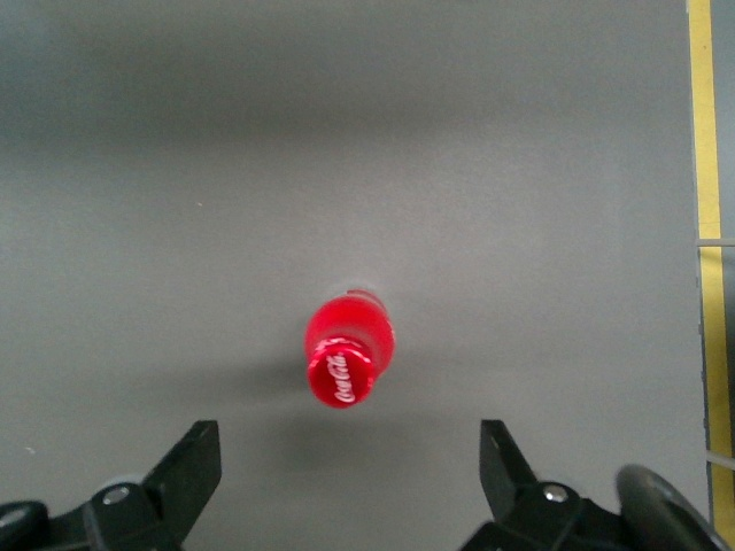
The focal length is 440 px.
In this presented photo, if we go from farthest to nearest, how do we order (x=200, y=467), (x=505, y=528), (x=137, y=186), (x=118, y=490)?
(x=137, y=186) > (x=200, y=467) > (x=118, y=490) > (x=505, y=528)

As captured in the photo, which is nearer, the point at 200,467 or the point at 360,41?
the point at 200,467

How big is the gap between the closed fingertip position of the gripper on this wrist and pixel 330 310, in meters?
0.108

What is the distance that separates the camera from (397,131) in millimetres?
352

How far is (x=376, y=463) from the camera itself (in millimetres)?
358

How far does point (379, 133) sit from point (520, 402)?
24.6cm

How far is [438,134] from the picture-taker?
0.353 metres

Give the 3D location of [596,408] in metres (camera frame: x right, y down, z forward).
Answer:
(0.185, 0.109, 0.364)

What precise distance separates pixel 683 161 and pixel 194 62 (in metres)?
0.403

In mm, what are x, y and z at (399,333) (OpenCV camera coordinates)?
(21, 46, 356)

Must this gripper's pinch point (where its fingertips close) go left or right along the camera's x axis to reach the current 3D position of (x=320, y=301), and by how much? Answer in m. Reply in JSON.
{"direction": "left", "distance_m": 0.031}

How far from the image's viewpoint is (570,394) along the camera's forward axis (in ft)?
1.190

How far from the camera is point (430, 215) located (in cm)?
35.5

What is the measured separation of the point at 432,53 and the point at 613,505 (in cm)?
40.2

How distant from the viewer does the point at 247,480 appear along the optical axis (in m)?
0.355

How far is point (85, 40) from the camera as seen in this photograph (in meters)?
0.341

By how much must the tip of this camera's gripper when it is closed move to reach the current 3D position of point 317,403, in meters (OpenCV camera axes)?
(-0.035, 0.049, 0.200)

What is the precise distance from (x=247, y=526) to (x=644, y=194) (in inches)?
16.65

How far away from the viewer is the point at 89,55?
34.1 cm

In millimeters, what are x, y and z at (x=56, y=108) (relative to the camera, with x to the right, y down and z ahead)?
(-246, -131, 342)

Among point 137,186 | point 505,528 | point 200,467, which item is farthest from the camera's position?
point 137,186

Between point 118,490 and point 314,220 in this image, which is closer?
point 118,490

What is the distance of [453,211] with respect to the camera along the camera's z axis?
1.165ft

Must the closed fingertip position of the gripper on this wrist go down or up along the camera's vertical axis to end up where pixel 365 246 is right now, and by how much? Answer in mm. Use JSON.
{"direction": "up", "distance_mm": 77}

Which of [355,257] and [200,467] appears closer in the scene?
[200,467]

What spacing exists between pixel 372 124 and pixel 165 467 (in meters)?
0.298

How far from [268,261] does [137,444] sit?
181 mm
